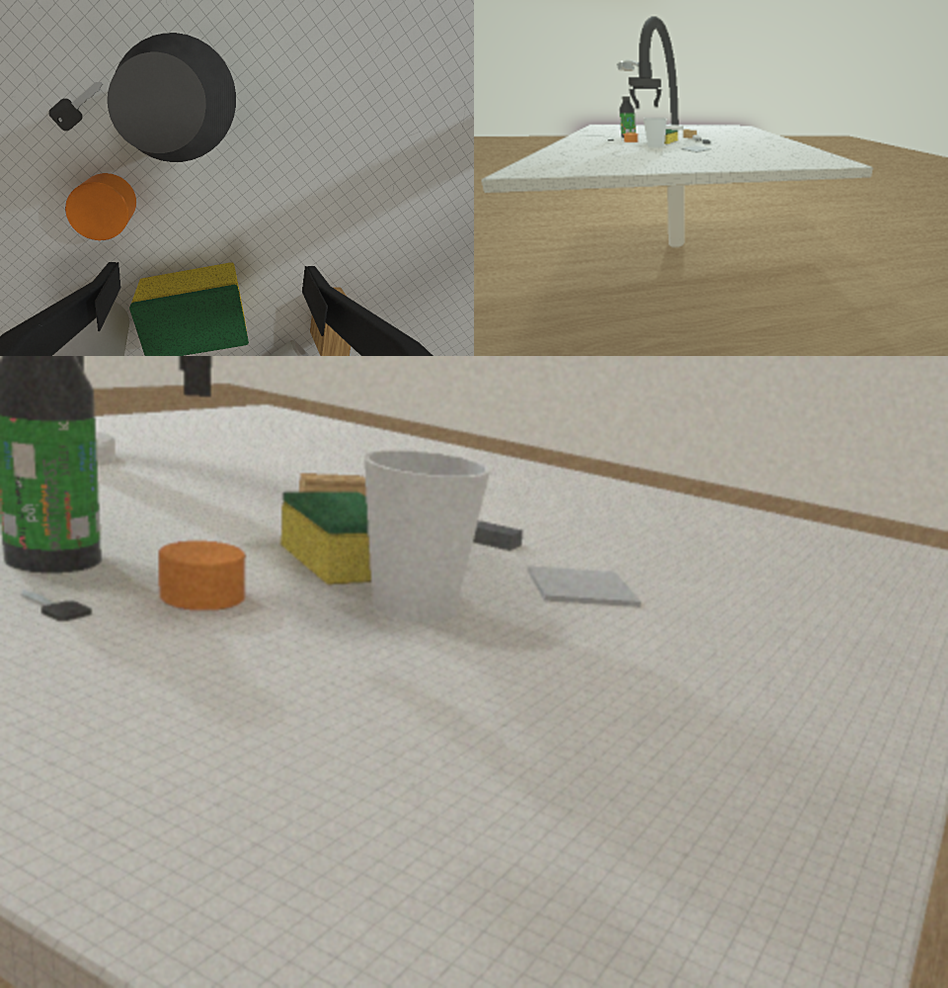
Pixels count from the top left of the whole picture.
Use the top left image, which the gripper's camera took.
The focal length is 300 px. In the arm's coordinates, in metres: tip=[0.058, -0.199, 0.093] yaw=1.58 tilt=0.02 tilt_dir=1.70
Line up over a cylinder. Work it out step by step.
Cylinder: at (101, 207)
Spot straight below the gripper: (209, 200)
Offset right in the image ≈ -0.086 m
Offset up in the image ≈ 0.004 m
Image right, in the arm's axes = (cos(yaw), sin(yaw)) = (cos(1.58), sin(1.58)) = (-0.009, 1.000)
Image up, in the arm's axes = (-sin(yaw), cos(yaw)) = (-1.000, -0.009)
Move = offset right * image right + offset up * image up = -0.086 * (-0.009, 1.000) + 0.004 * (-1.000, -0.009) = (-0.003, -0.086) m
New position = tip + move = (0.058, -0.199) + (-0.003, -0.086) = (0.055, -0.285) m
Length of the move = sqrt((-0.003)^2 + (-0.086)^2) = 0.086 m
Already lined up (within 0.02 m)? 0.086 >= 0.02, so no
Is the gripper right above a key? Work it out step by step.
Key: at (71, 109)
Spot straight below the gripper: (209, 200)
Offset right in the image ≈ -0.112 m
Offset up in the image ≈ 0.077 m
Image right, in the arm's axes = (cos(yaw), sin(yaw)) = (cos(1.58), sin(1.58)) = (-0.009, 1.000)
Image up, in the arm's axes = (-sin(yaw), cos(yaw)) = (-1.000, -0.009)
Move = offset right * image right + offset up * image up = -0.112 * (-0.009, 1.000) + 0.077 * (-1.000, -0.009) = (-0.076, -0.113) m
New position = tip + move = (0.058, -0.199) + (-0.076, -0.113) = (-0.018, -0.312) m
Length of the move = sqrt((-0.076)^2 + (-0.113)^2) = 0.136 m
Lined up (within 0.02 m)? 0.136 >= 0.02, so no
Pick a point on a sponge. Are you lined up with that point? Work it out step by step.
Sponge: at (189, 311)
Spot straight below the gripper: (209, 200)
Offset right in the image ≈ -0.015 m
Offset up in the image ≈ -0.084 m
Image right, in the arm's axes = (cos(yaw), sin(yaw)) = (cos(1.58), sin(1.58)) = (-0.009, 1.000)
Image up, in the arm's axes = (-sin(yaw), cos(yaw)) = (-1.000, -0.009)
Move = offset right * image right + offset up * image up = -0.015 * (-0.009, 1.000) + (-0.084) * (-1.000, -0.009) = (0.084, -0.014) m
New position = tip + move = (0.058, -0.199) + (0.084, -0.014) = (0.142, -0.213) m
Length of the move = sqrt(0.084^2 + (-0.014)^2) = 0.085 m
Lined up (within 0.02 m)? 0.085 >= 0.02, so no
